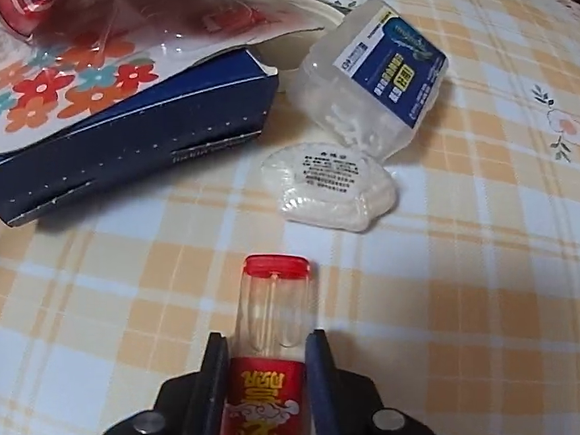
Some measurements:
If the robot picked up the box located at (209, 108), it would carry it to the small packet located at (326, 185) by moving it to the right in the frame.
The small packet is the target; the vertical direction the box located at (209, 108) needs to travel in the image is down.
